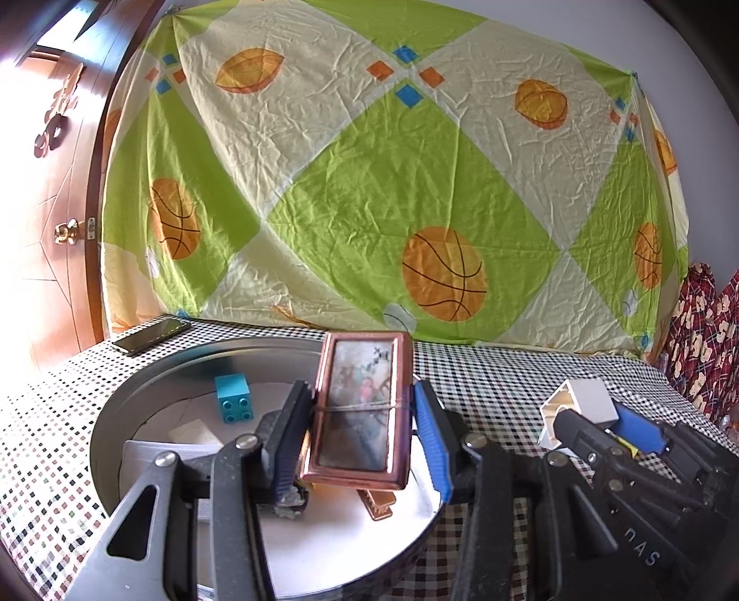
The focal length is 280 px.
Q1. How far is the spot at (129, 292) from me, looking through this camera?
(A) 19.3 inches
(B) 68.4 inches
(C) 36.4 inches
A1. (A) 19.3 inches

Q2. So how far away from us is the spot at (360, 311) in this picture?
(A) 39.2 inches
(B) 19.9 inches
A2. (B) 19.9 inches

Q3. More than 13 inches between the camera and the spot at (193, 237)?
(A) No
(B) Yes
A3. (B) Yes

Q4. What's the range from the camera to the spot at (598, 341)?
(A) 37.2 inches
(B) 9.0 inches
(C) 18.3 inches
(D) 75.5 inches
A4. (C) 18.3 inches

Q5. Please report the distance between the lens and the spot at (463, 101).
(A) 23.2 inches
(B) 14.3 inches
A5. (B) 14.3 inches

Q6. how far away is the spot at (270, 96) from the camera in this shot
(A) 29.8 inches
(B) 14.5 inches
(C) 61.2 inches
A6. (B) 14.5 inches

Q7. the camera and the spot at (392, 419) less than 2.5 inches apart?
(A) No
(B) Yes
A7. (A) No

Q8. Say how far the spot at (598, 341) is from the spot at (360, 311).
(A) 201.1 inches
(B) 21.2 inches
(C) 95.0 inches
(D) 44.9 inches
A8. (B) 21.2 inches

